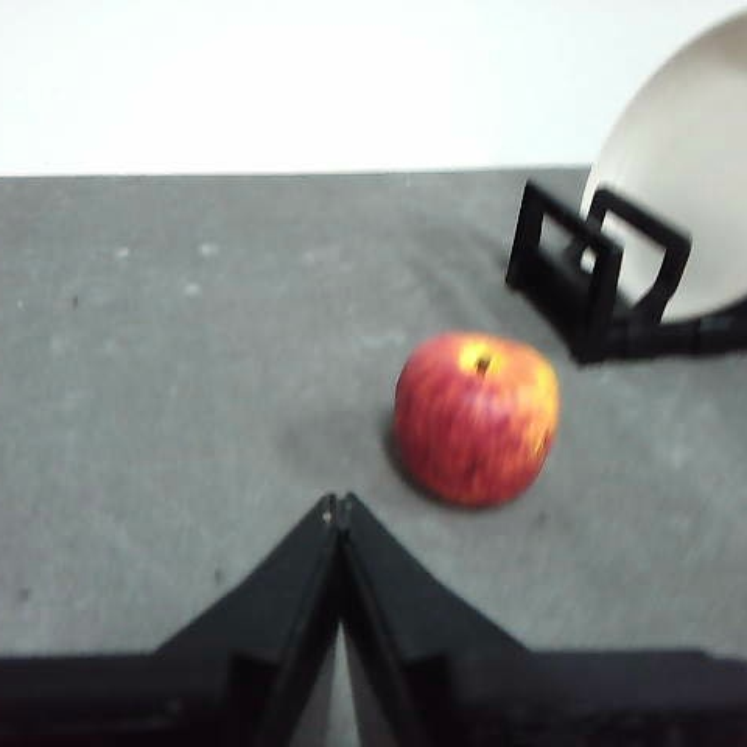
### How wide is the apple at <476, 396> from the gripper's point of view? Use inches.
2.8 in

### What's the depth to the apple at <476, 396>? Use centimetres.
29.6 cm

